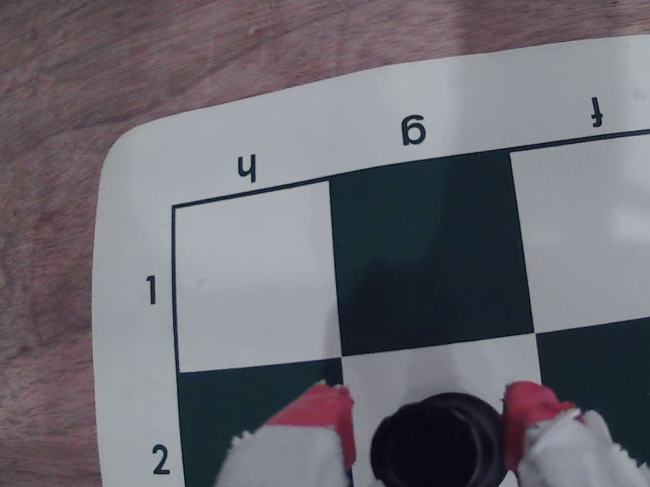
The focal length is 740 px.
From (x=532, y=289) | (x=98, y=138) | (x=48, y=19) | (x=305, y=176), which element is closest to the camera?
(x=532, y=289)

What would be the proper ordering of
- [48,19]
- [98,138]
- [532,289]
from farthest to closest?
[48,19]
[98,138]
[532,289]

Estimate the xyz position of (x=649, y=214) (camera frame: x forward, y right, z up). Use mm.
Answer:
(129, 60, 6)

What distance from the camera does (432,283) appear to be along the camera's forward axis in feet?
0.455

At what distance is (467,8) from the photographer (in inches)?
5.99

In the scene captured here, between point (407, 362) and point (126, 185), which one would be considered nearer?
point (407, 362)

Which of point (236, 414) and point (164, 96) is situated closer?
point (236, 414)

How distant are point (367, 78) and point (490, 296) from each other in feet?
0.175

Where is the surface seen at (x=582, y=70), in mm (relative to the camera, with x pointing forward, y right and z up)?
(140, 51, 36)

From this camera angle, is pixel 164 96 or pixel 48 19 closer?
pixel 164 96

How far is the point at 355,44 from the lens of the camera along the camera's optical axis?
0.519 ft

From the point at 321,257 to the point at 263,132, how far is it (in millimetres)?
32

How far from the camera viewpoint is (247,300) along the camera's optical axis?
0.150m

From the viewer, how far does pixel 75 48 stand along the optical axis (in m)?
0.187

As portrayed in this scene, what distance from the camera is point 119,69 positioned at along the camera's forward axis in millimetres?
179

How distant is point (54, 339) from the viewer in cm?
16.5

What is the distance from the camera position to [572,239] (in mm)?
132

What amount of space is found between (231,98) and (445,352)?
0.076 metres

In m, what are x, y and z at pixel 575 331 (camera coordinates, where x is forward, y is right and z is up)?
(0.128, 0.045, -0.016)

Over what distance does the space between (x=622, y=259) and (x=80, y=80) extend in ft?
0.466

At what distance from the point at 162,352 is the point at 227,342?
0.053 ft

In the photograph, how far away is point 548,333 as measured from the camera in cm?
13.0

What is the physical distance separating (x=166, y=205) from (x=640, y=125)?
102mm
